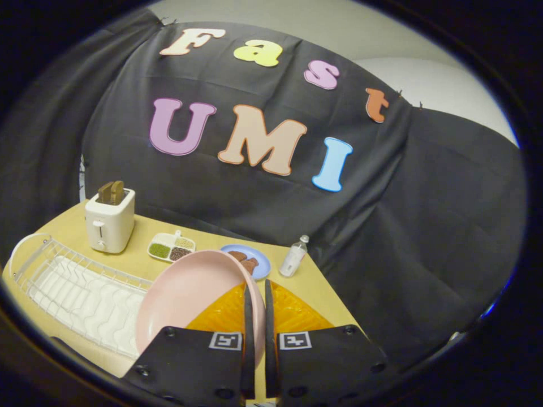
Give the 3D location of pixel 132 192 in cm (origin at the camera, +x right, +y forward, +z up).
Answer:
(-51.2, 54.3, 5.4)

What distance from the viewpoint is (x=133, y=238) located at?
1.749ft

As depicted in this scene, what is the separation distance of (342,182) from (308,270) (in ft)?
1.851

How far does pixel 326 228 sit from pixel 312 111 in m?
0.735

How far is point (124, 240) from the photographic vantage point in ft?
1.481

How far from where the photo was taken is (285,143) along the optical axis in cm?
83.4

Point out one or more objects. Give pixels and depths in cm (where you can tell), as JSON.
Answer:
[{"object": "white wire dish rack", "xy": [76, 288]}, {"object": "small clear bottle", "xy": [293, 256]}, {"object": "pink plate", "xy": [189, 291]}, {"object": "blue plate", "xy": [257, 261], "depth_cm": 67.3}, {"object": "white toaster", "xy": [110, 223], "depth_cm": 37.2}, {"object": "wooden table", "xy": [317, 294], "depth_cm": 60.4}]

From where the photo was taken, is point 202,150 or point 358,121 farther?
point 358,121

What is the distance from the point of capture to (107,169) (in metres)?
0.648

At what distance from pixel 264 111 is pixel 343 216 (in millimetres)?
776

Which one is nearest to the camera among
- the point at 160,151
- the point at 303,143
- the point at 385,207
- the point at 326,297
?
the point at 326,297

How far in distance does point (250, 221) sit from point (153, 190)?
521 millimetres

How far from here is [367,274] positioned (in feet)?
3.066

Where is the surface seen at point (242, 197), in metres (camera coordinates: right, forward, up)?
(-0.136, 0.879, 0.033)

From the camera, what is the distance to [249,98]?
720 millimetres

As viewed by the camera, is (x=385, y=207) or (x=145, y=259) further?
(x=385, y=207)

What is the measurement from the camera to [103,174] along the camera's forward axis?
64.5 cm

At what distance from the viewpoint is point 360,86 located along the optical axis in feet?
2.595
